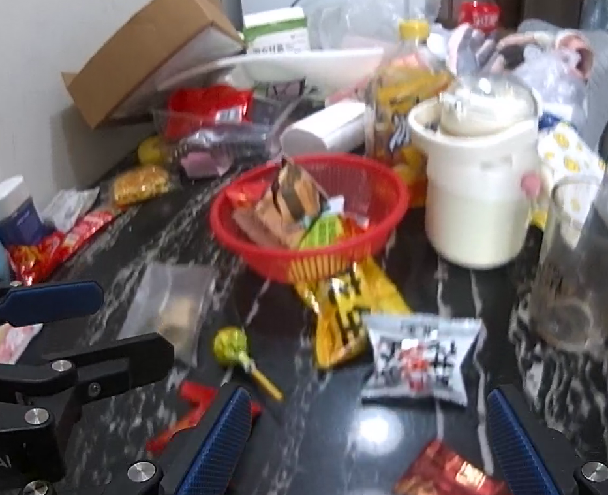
1. I'm trying to figure out if point (263, 290) or point (507, 211) is closer to the camera. Which?
It looks like point (507, 211) is nearer.
2. What's the straight distance from point (507, 211) over to point (36, 428)? [centimeters]
Around 31.8 cm, point to point.
3. What's the straight distance from point (89, 443) over to point (591, 262)? [centimeters]
It's about 36.4 cm.
4. What's the range from the camera to point (591, 262)? [centimeters]
About 19.8 cm from the camera.
5. dist point (51, 258) to point (258, 354)? [centimeters]
Just about 30.6 cm.
6. Which lies at the greater depth: point (51, 258) or point (36, 428)?
Point (51, 258) is farther.
